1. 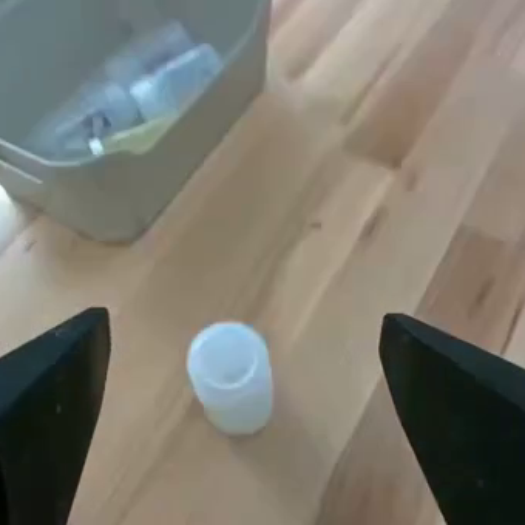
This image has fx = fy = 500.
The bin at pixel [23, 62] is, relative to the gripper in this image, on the left.
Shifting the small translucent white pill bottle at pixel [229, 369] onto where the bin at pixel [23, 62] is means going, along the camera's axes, 13 cm left, 17 cm up and 14 cm forward.
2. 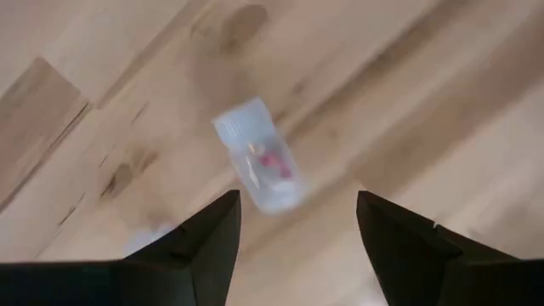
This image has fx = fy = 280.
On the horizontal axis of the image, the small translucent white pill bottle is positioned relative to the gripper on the left.
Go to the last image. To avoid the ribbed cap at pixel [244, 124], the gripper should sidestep right.
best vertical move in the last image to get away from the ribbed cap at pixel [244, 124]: down
